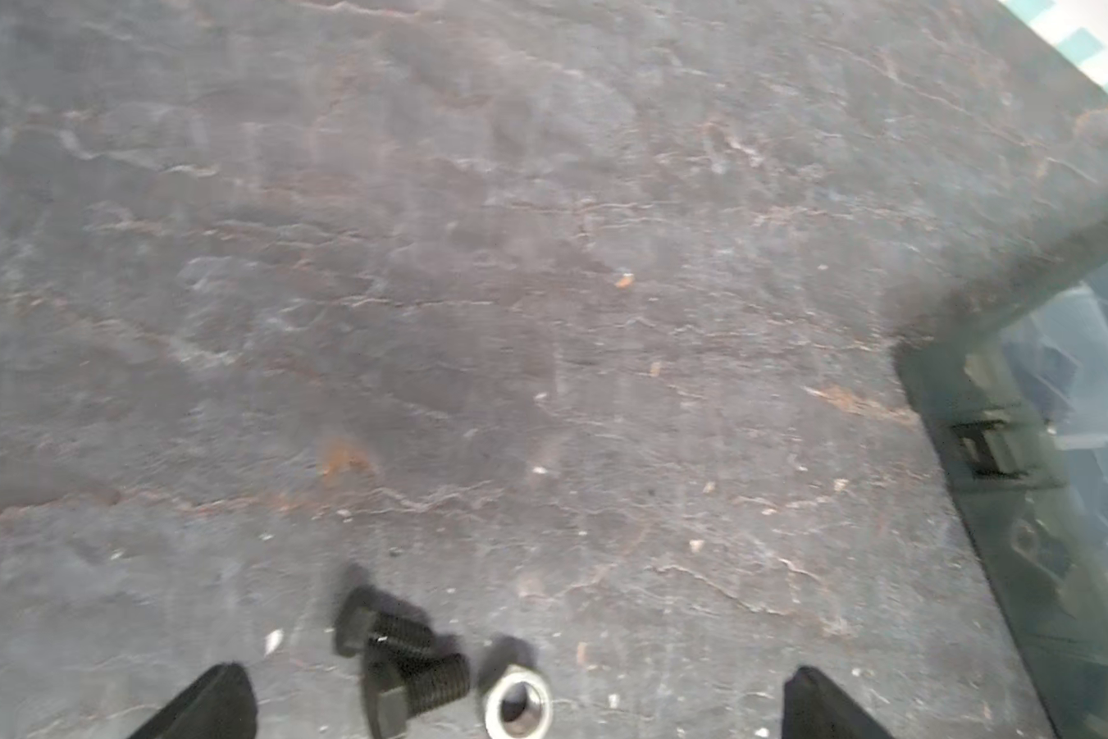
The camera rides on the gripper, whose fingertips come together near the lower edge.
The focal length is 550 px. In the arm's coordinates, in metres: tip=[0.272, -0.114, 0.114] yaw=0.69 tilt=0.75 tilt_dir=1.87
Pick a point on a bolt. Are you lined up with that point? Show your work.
Bolt: pixel (420, 688)
Spot straight below the gripper: (406, 612)
Error right in the picture ≈ 0.004 m
Error up in the picture ≈ -0.022 m
Picture right, in the arm's axes = (cos(yaw), sin(yaw)) = (cos(0.69), sin(0.69)) = (0.771, 0.637)
Picture up, in the arm's axes = (-sin(yaw), cos(yaw)) = (-0.637, 0.771)
Move = error right * picture right + error up * picture up = 0.004 * (0.771, 0.637) + (-0.022) * (-0.637, 0.771) = (0.017, -0.014) m
Goal = tip + move = (0.272, -0.114) + (0.017, -0.014) = (0.289, -0.128) m
Length of the move = sqrt(0.017^2 + (-0.014)^2) = 0.022 m
Lined up (within 0.02 m)? 0.022 >= 0.02, so no
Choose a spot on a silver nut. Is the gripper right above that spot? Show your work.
Silver nut: pixel (518, 702)
Spot straight below the gripper: (406, 612)
Error right in the picture ≈ 0.042 m
Error up in the picture ≈ -0.032 m
Picture right, in the arm's axes = (cos(yaw), sin(yaw)) = (cos(0.69), sin(0.69)) = (0.771, 0.637)
Picture up, in the arm's axes = (-sin(yaw), cos(yaw)) = (-0.637, 0.771)
Move = error right * picture right + error up * picture up = 0.042 * (0.771, 0.637) + (-0.032) * (-0.637, 0.771) = (0.053, 0.002) m
Goal = tip + move = (0.272, -0.114) + (0.053, 0.002) = (0.325, -0.112) m
Length of the move = sqrt(0.053^2 + 0.002^2) = 0.053 m
Lined up (within 0.02 m)? 0.053 >= 0.02, so no
